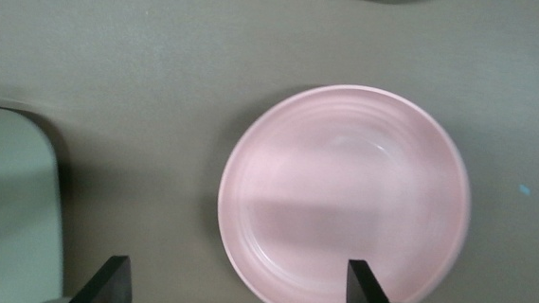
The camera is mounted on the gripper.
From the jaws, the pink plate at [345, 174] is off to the right as seen in the photo.
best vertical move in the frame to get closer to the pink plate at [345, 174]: up
